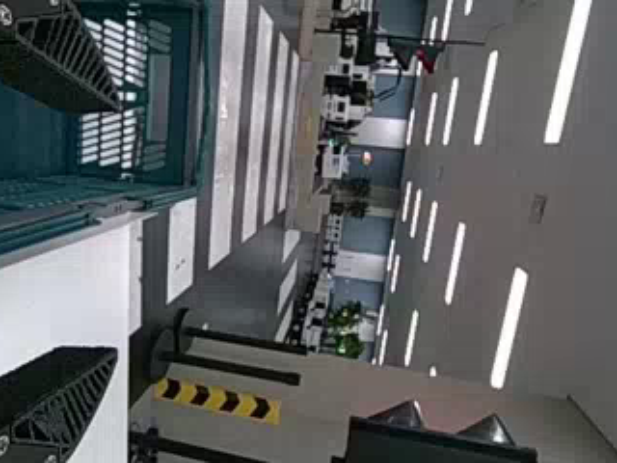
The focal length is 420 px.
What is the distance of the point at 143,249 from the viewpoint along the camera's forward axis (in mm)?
2183

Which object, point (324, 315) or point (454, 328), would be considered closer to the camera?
point (454, 328)

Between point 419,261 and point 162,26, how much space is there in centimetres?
924.5

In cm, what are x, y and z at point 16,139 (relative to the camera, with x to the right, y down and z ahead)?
(-27.6, -8.7, 37.1)

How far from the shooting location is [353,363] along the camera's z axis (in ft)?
10.213

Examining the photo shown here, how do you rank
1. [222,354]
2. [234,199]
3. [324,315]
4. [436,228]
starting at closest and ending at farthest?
1. [222,354]
2. [234,199]
3. [436,228]
4. [324,315]

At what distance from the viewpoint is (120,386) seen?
0.631m

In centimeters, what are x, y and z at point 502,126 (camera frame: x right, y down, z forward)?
(231.8, -126.9, 521.3)

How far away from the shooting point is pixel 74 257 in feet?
1.584

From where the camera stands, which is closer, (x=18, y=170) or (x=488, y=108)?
(x=18, y=170)

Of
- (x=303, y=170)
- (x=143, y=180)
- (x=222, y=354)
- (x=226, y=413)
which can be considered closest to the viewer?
(x=143, y=180)

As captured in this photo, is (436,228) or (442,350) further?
(436,228)

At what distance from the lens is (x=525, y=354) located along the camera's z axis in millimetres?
3757

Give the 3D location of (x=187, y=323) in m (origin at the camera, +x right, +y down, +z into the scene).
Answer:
(-0.869, 0.659, 2.945)

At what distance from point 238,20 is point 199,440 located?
9.890 ft

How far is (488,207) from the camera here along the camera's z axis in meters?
5.332

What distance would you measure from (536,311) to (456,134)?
15.342 feet

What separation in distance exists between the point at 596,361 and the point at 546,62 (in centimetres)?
286.6

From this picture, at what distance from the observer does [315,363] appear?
3027mm

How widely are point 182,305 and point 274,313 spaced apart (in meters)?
4.254

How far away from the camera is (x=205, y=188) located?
2975 mm

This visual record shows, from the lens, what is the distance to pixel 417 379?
9.934 ft

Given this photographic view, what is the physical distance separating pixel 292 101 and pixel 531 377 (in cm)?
437.4
